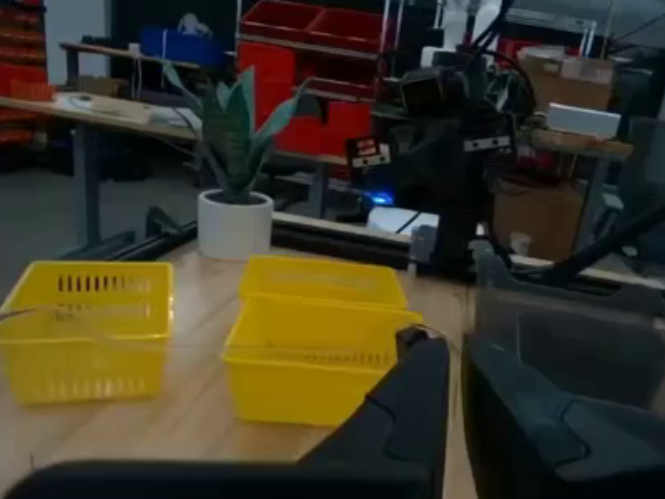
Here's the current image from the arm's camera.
How much is the distance from the surface at (0,413) to the surface at (143,366)? Approximately 8.7 centimeters
From the camera, how far is the surface at (12,127)? Approximately 413.1 centimeters
depth of the surface at (0,413) Approximately 37.9 centimeters
The surface at (600,305) — depth? Approximately 45.5 centimeters
In this picture, how far from the camera is the surface at (143,366)? Approximately 41.0 centimeters
Could you estimate how far the surface at (230,298) is from the camera? Approximately 60.4 centimeters
At what distance from the camera does the surface at (424,102) appear? Approximately 57.1 centimeters
